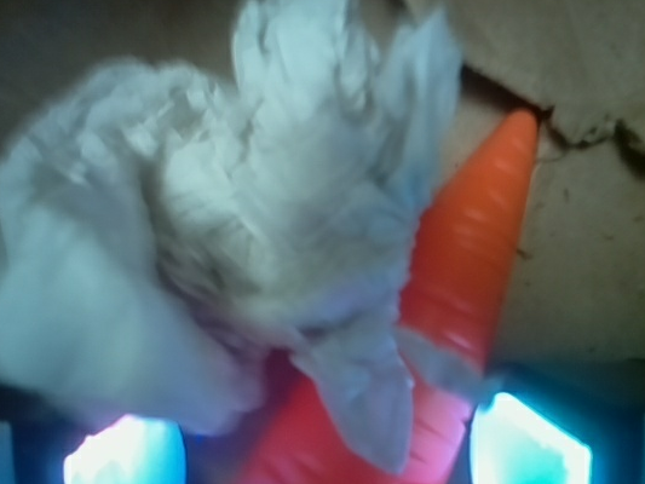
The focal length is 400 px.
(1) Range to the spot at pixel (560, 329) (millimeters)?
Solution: 79
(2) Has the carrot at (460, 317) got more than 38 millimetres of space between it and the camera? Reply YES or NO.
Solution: YES.
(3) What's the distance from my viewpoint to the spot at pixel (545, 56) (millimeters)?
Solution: 81
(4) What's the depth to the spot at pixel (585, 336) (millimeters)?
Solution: 78
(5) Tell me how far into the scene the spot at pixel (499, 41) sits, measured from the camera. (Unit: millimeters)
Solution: 79
